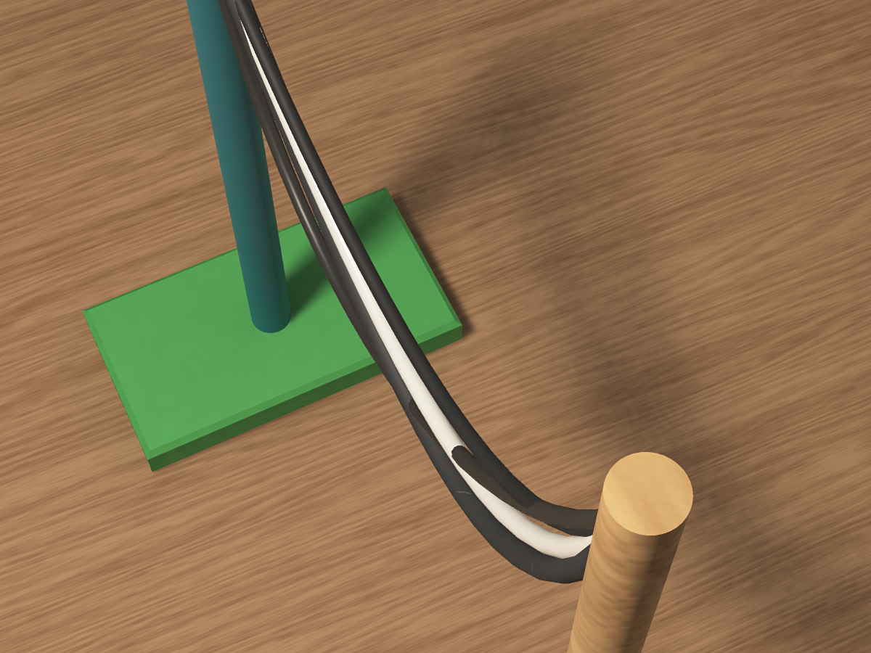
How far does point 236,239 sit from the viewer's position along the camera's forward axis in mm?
589

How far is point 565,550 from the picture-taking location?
0.34m

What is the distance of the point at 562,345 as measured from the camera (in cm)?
65.6

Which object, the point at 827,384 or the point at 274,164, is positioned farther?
the point at 274,164

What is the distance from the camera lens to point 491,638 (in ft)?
1.98

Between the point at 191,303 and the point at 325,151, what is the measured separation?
0.09 meters

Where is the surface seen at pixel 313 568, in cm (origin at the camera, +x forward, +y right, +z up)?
(61.5, -4.3, -8.6)

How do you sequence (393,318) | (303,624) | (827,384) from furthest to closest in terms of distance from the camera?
(827,384), (303,624), (393,318)

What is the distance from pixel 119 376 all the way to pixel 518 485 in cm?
30.0

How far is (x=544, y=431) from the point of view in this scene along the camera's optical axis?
0.64 metres

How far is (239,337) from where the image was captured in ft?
2.10

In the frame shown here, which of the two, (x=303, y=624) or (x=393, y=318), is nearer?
(x=393, y=318)

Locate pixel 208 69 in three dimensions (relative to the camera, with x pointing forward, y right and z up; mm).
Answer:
(499, -65, 74)

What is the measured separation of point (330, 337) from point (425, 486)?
2.58 inches

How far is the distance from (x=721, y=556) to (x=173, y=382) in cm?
20.7

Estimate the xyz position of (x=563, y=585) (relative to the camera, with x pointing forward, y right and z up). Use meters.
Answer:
(0.612, 0.045, -0.091)

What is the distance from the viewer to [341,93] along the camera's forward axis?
0.71 meters

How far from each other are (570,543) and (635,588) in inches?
1.52

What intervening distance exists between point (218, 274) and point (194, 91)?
3.81 inches

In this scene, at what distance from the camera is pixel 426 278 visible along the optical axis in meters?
0.65

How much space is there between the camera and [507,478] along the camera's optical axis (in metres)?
0.37

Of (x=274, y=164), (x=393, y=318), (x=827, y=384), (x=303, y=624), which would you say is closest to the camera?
(x=393, y=318)
